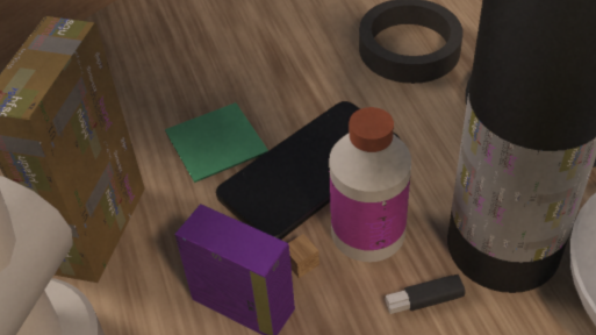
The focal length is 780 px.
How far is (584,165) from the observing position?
47.6 cm

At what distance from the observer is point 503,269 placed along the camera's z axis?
55.0 centimetres

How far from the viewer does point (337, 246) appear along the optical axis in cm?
60.4

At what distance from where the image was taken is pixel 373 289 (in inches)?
22.83

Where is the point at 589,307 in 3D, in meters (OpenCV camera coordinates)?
(0.190, 0.091, 0.503)

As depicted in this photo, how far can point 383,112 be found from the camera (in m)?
0.529

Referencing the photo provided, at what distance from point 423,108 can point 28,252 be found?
14.66 inches

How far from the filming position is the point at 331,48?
0.759m

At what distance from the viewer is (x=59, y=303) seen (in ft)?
1.794

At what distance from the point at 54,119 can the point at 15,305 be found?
4.48 inches

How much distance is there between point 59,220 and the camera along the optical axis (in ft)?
1.564

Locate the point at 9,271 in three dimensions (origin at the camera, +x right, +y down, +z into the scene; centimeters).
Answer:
(-15.6, 5.6, 44.5)

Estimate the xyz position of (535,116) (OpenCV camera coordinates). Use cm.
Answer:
(13.5, -2.9, 43.6)

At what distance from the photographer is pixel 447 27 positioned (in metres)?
0.743
